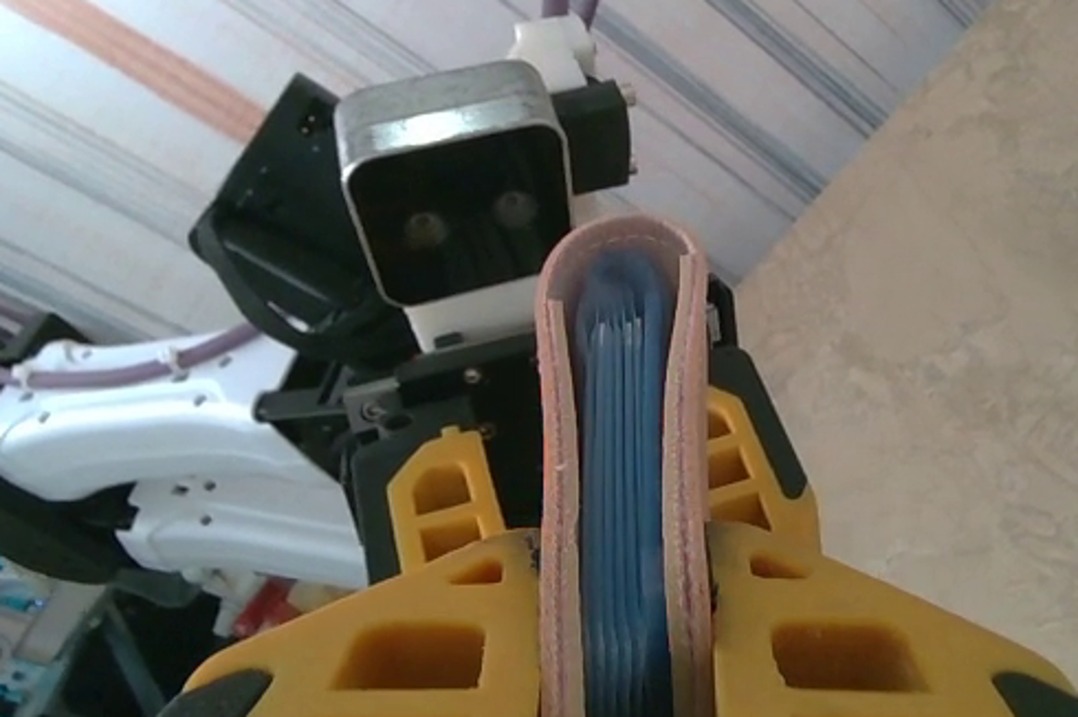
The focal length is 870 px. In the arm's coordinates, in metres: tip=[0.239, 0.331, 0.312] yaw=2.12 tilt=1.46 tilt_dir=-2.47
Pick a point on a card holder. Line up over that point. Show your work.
Card holder: pixel (566, 460)
Where the gripper would land: below the picture
Gap right in the picture ≈ 0.011 m
Gap up in the picture ≈ -0.002 m
Picture right, in the arm's axes = (cos(yaw), sin(yaw)) = (cos(2.12), sin(2.12)) = (-0.522, 0.853)
Picture up, in the arm's axes = (-sin(yaw), cos(yaw)) = (-0.853, -0.522)
Move = gap right × picture right + gap up × picture up = 0.011 × (-0.522, 0.853) + (-0.002) × (-0.853, -0.522) = (-0.004, 0.010) m
New position = tip + move = (0.239, 0.331) + (-0.004, 0.010) = (0.235, 0.341) m
Distance to move = √((-0.004)² + 0.010²) = 0.011 m
Lined up to begin with (within 0.02 m)? 0.011 < 0.02, so yes
